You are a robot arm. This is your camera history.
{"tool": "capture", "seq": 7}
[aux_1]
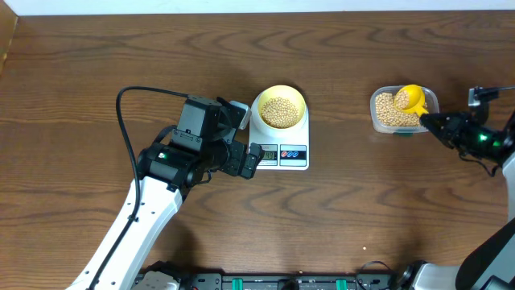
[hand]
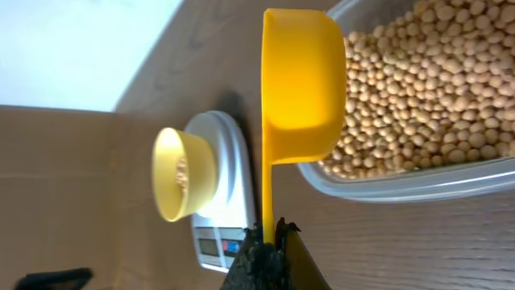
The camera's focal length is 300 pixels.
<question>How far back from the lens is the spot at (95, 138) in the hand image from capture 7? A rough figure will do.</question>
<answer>1077 mm</answer>
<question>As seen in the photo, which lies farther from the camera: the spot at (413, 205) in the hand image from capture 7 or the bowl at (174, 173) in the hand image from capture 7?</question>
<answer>the bowl at (174, 173) in the hand image from capture 7</answer>
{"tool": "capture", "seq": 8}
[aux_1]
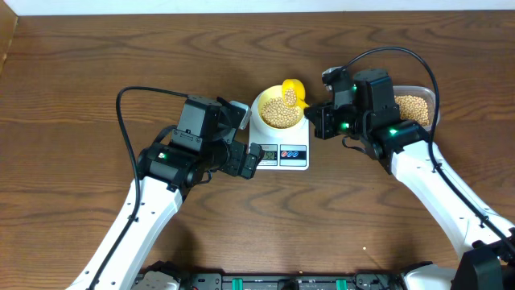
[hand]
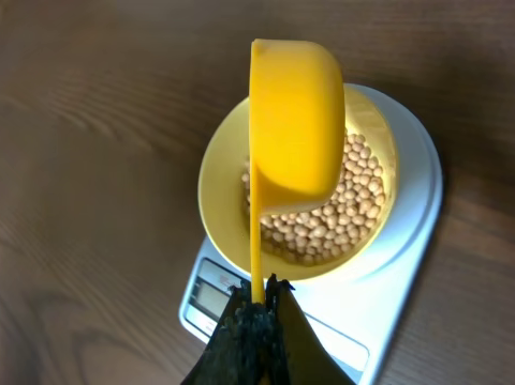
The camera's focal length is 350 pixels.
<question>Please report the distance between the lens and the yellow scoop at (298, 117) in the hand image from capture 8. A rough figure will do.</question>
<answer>102 mm</answer>
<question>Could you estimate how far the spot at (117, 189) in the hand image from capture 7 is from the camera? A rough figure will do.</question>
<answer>1027 mm</answer>
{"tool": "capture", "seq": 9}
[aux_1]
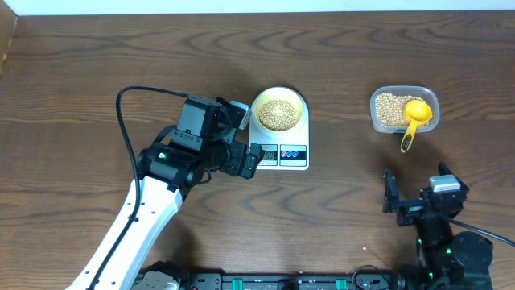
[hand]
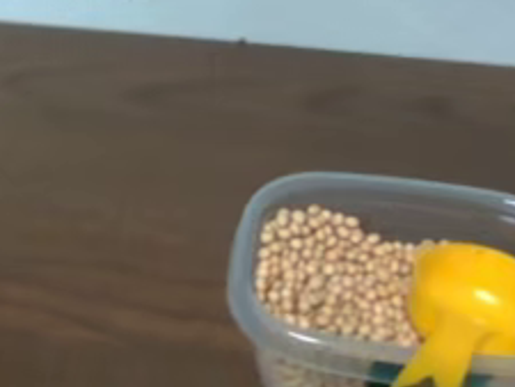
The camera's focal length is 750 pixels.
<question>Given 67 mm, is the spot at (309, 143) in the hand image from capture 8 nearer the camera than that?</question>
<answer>no</answer>
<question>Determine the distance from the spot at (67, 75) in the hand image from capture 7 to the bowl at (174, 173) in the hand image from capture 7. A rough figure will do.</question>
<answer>587 mm</answer>
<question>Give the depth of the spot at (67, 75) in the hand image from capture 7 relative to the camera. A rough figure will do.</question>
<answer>817 mm</answer>
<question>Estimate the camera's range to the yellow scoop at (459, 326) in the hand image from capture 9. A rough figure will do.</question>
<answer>297 mm</answer>
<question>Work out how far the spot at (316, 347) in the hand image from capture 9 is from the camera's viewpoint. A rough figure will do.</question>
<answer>288 mm</answer>
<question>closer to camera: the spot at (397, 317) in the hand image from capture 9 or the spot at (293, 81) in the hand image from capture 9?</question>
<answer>the spot at (397, 317) in the hand image from capture 9</answer>
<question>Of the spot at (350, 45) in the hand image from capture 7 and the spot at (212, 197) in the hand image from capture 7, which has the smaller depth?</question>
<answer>the spot at (350, 45) in the hand image from capture 7</answer>
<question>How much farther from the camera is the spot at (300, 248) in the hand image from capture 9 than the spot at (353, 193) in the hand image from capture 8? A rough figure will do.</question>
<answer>142 mm</answer>
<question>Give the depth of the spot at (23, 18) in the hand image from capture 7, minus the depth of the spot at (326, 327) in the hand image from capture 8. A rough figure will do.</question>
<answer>364 mm</answer>
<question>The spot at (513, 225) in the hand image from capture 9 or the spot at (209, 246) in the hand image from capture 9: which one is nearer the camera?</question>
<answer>the spot at (513, 225) in the hand image from capture 9</answer>
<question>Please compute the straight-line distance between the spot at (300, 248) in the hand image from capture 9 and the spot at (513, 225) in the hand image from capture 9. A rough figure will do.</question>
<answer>105 mm</answer>
